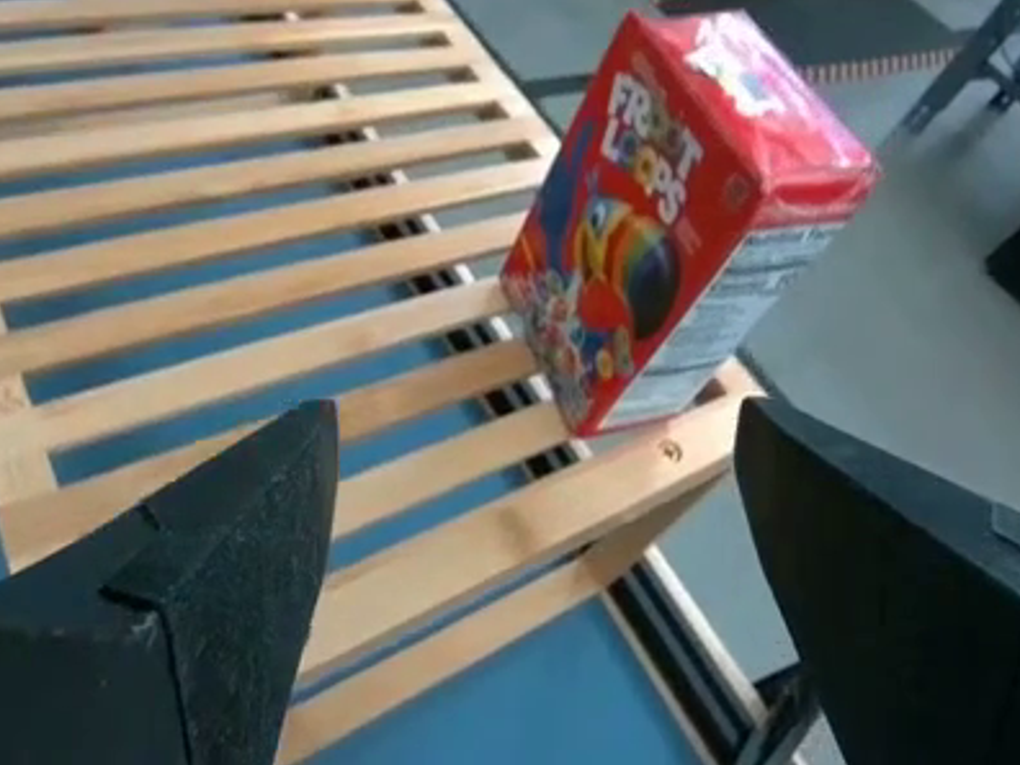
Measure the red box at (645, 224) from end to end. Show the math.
Real size ≈ 12.4 cm
Endpoints: (532, 355), (787, 61)
Size in pixels = √((787 − 532)² + (355 − 61)²) = 389 px
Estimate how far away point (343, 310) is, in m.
0.444
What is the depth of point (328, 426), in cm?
10.1
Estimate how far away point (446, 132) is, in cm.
36.8
